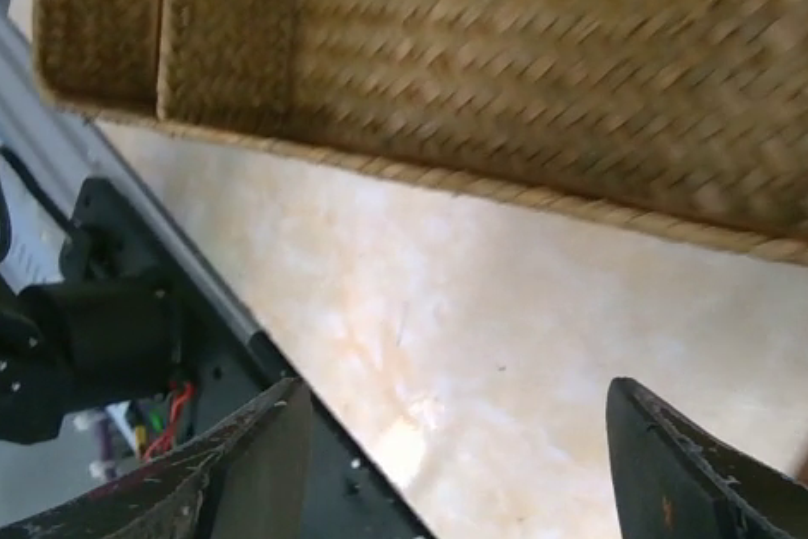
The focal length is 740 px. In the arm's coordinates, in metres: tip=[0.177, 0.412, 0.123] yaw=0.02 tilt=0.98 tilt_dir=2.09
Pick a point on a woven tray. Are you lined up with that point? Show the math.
Woven tray: pixel (668, 54)
Going straight down, the gripper lands at: (661, 340)
Offset right in the picture ≈ 0.004 m
Offset up in the picture ≈ 0.088 m
Picture right, in the arm's axes = (cos(yaw), sin(yaw)) = (cos(0.02), sin(0.02)) = (1.000, 0.020)
Picture up, in the arm's axes = (-sin(yaw), cos(yaw)) = (-0.020, 1.000)
Move = offset right × picture right + offset up × picture up = 0.004 × (1.000, 0.020) + 0.088 × (-0.020, 1.000) = (0.002, 0.088) m
Goal = tip + move = (0.177, 0.412) + (0.002, 0.088) = (0.179, 0.500) m
Length of the move = √(0.002² + 0.088²) = 0.088 m
Lined up (within 0.02 m)? 0.088 ≥ 0.02, so no
